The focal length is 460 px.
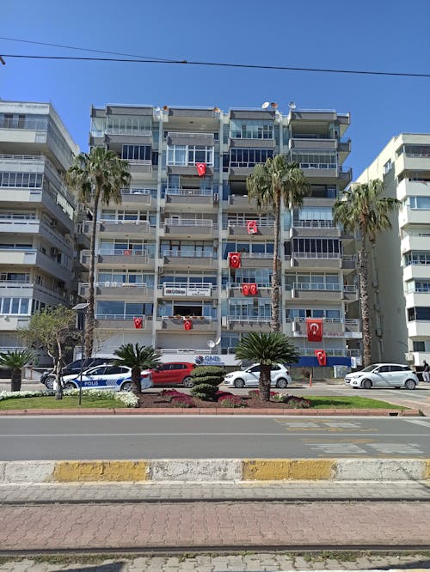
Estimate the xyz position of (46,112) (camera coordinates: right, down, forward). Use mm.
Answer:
(-15978, -16550, 43406)

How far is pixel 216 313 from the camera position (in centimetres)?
4259

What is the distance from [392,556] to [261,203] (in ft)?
120

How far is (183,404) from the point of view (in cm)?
1777

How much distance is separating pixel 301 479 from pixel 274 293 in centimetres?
2840

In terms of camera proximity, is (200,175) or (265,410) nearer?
(265,410)

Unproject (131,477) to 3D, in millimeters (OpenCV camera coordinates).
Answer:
(-1276, 2913, 6953)

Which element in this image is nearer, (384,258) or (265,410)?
(265,410)

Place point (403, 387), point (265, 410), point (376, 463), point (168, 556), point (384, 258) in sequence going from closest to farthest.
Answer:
point (168, 556), point (376, 463), point (265, 410), point (403, 387), point (384, 258)

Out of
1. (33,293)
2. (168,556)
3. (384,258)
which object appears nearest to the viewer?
(168,556)

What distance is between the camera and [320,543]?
4586mm

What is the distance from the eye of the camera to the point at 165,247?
44.0m

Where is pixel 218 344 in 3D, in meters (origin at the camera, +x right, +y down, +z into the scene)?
(0.35, 5.36, 41.56)

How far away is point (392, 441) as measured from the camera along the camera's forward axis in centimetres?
1101

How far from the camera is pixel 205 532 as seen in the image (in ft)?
16.0

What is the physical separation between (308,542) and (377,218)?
122 feet

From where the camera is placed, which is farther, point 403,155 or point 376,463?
point 403,155

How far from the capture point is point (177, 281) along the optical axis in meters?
43.5

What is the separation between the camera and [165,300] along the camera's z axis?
4300cm

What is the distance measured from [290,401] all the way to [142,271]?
27.9 metres

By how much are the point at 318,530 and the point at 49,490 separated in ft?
12.5

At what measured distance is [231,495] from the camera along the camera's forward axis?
6.30m

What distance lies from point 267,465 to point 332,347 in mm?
36824
